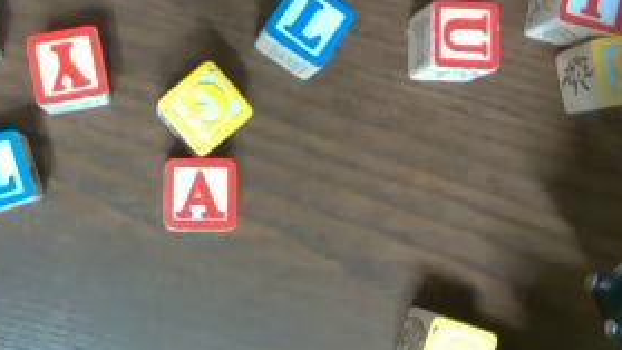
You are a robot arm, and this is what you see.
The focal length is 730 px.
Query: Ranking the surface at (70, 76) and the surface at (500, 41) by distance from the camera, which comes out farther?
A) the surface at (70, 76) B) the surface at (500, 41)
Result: B)
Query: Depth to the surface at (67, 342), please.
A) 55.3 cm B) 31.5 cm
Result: B)
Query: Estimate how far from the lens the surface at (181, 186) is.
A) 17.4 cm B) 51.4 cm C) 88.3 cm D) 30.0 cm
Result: D)
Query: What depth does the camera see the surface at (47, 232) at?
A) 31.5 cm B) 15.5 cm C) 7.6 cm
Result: A)
